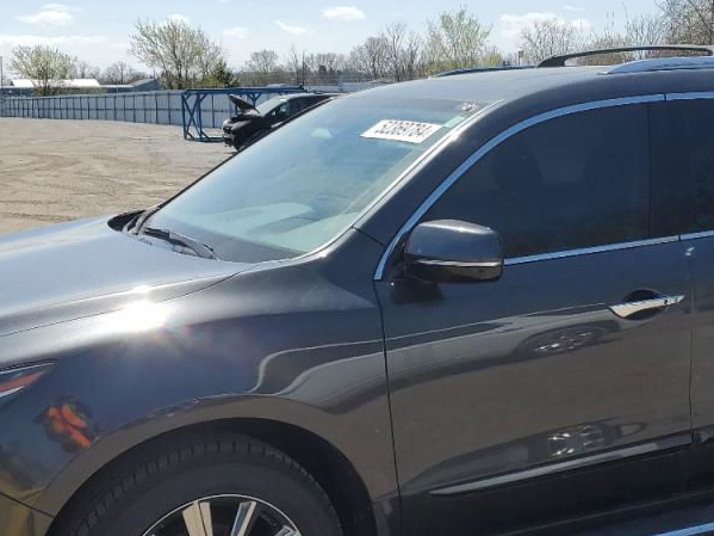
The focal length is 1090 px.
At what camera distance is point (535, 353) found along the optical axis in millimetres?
3345

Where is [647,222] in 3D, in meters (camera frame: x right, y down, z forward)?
(0.98, -0.15, 3.62)

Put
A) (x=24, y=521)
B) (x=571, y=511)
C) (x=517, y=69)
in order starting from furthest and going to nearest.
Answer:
(x=517, y=69)
(x=571, y=511)
(x=24, y=521)

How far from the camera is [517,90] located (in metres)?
3.70

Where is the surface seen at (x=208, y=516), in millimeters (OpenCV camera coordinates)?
(-405, 680, 3001)

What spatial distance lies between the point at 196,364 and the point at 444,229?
31.4 inches

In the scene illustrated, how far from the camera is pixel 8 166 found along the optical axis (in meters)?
24.6

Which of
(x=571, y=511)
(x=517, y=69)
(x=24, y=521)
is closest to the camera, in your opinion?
(x=24, y=521)

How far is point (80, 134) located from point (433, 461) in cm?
4245

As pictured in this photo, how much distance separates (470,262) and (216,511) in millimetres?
992

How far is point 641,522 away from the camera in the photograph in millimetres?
3589

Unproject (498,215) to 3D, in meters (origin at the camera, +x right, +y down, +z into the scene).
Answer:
(0.45, -0.17, 3.45)

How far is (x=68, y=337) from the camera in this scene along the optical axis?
297 cm

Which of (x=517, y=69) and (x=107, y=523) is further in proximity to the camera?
(x=517, y=69)

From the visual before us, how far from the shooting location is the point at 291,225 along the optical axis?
11.9ft

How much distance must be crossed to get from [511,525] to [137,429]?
1249 millimetres

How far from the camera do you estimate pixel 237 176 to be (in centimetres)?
429

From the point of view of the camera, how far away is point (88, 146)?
110 ft

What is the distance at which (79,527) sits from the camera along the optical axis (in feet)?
9.49

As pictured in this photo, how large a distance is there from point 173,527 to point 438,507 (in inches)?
31.9

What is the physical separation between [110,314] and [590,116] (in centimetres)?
171

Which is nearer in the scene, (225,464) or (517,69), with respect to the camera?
(225,464)
